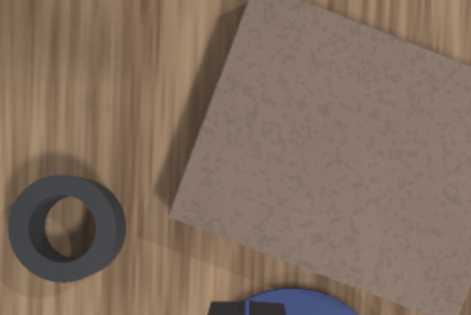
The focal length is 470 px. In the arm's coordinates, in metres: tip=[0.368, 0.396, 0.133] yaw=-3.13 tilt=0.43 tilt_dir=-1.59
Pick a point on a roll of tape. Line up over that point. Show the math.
Roll of tape: at (35, 232)
Where the gripper would land: (245, 255)
Offset right in the picture: about -0.102 m
Offset up in the picture: about 0.009 m
Picture right, in the arm's axes = (cos(yaw), sin(yaw)) = (cos(-3.13), sin(-3.13)) = (-1.000, -0.012)
Picture up, in the arm's axes = (-sin(yaw), cos(yaw)) = (0.012, -1.000)
Move = offset right * picture right + offset up * picture up = -0.102 * (-1.000, -0.012) + 0.009 * (0.012, -1.000) = (0.102, -0.008) m
Goal = tip + move = (0.368, 0.396) + (0.102, -0.008) = (0.470, 0.388) m
Length of the move = sqrt(0.102^2 + (-0.008)^2) = 0.102 m
Lined up already (within 0.02 m)? 0.102 >= 0.02, so no
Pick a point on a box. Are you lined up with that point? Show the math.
Box: at (355, 154)
Where the gripper would land: (245, 255)
Offset right in the picture: about 0.051 m
Offset up in the picture: about 0.050 m
Picture right, in the arm's axes = (cos(yaw), sin(yaw)) = (cos(-3.13), sin(-3.13)) = (-1.000, -0.012)
Picture up, in the arm's axes = (-sin(yaw), cos(yaw)) = (0.012, -1.000)
Move = offset right * picture right + offset up * picture up = 0.051 * (-1.000, -0.012) + 0.050 * (0.012, -1.000) = (-0.050, -0.051) m
Goal = tip + move = (0.368, 0.396) + (-0.050, -0.051) = (0.318, 0.345) m
Length of the move = sqrt((-0.050)^2 + (-0.051)^2) = 0.071 m
Lined up (within 0.02 m)? 0.071 >= 0.02, so no
